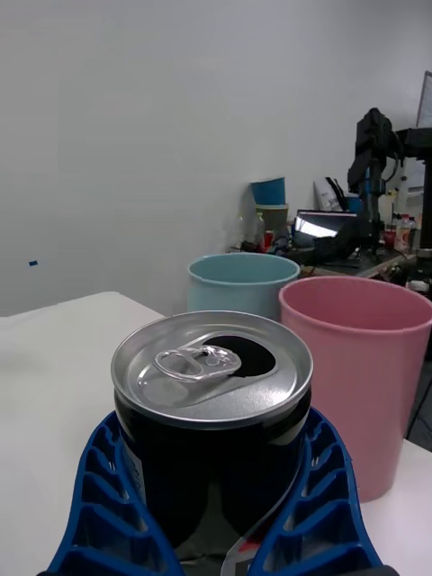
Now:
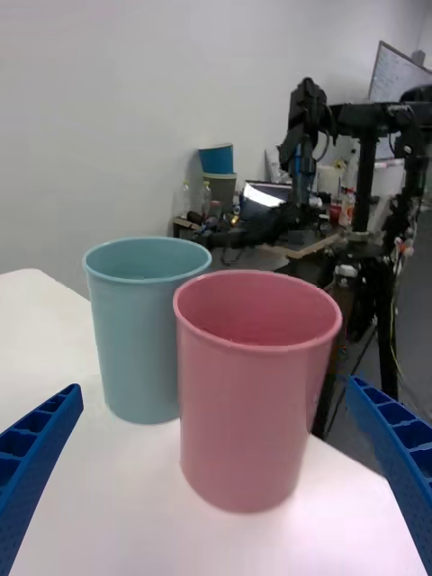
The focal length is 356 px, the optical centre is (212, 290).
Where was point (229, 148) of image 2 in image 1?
[281, 180]
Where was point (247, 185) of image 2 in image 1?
[299, 215]
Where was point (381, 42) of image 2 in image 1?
[426, 72]
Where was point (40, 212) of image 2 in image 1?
[111, 244]
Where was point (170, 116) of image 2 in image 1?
[226, 154]
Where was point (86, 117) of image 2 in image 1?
[152, 158]
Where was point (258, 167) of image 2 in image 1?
[308, 198]
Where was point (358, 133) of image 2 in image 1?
[423, 155]
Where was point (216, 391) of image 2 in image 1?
[325, 374]
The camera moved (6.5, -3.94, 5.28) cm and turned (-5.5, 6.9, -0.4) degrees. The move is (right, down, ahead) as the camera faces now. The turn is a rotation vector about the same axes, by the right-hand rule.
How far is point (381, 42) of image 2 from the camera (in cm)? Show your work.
In image 1: (426, 72)
Lens distortion: too large to triangulate
Depth ≈ 266.7 cm
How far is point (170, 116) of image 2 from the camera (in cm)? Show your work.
In image 1: (226, 154)
Lens distortion: small
Without the rotation = (226, 154) rotated by (5.5, -6.9, 0.4) degrees = (184, 113)
Shift in x = 184 - 170 = 14 px
Pixels from centre = 184 - 212 = -28 px
Depth = (focal length * move right - pixels from centre * move ahead) / shift = (356 * 6.5 - (-28) * 5.28) / 14 = (2314 - (-147.84)) / 14 = 2461.84 / 14 = 175.8 cm
